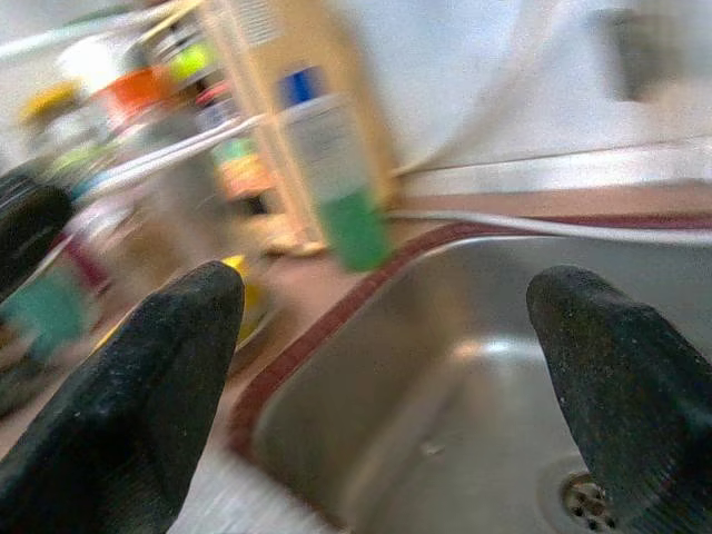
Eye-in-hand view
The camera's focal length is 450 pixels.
Question: Is the surface at column 86, row 60 more in the foreground than the surface at column 185, row 462?
Answer: No.

Question: Is the surface at column 461, row 385 more in the foreground than the surface at column 334, row 178?
Answer: No.

Question: Is the surface at column 515, row 406 more in the foreground than the surface at column 437, row 208?
Answer: Yes.

Question: How far apart are the surface at column 185, row 462 and the surface at column 86, row 60 in real space, point to point? Write numbers in words.
Answer: Twenty-two inches.

Question: What's the distance from my viewpoint to the surface at column 615, row 406? Write numbers in words.
Answer: Three inches.

Question: Give the 3D distance separating the surface at column 515, row 406 and the surface at column 437, row 208. Write numbers in words.
Answer: Nine inches.

Question: Any idea how far the surface at column 615, row 406 is from the surface at column 334, row 178? Write numbers in words.
Answer: Fourteen inches.

